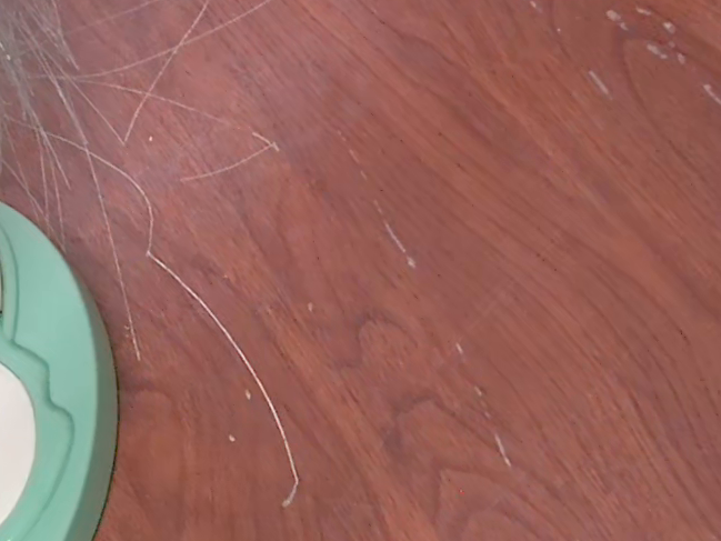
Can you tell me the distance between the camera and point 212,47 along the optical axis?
359mm

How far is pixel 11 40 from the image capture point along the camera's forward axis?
0.378m

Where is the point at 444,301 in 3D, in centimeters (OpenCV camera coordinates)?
(2.7, 1.2, 28.6)

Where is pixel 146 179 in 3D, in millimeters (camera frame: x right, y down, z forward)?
(-97, -38, 329)

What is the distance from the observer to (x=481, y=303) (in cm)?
28.4

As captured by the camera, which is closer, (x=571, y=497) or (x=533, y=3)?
(x=571, y=497)

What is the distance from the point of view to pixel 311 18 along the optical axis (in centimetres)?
35.7

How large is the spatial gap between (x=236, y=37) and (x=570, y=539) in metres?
0.245

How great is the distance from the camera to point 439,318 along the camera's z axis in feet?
0.929

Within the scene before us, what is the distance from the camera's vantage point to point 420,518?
25.0 centimetres

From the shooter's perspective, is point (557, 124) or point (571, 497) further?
point (557, 124)

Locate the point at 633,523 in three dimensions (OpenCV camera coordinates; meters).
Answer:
(0.080, 0.073, 0.246)

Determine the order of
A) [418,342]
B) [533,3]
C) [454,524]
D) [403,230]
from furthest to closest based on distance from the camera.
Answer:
[533,3], [403,230], [418,342], [454,524]

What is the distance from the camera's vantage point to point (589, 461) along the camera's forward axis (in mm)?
256

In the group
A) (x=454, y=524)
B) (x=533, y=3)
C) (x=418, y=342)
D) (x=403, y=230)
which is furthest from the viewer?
(x=533, y=3)

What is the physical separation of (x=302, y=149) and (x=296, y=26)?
6.3 centimetres

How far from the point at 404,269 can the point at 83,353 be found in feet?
0.404

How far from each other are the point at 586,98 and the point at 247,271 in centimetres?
13.9

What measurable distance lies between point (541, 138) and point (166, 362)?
0.162 m

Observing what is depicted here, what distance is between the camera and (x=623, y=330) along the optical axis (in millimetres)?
275

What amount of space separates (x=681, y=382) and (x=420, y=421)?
8.0 cm

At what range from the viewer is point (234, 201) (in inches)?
12.54
